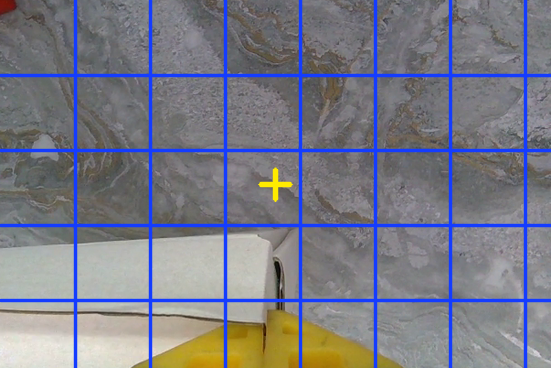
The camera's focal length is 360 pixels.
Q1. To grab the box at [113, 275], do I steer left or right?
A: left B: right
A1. A: left

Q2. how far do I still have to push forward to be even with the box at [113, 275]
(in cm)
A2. 1.1 centimetres.

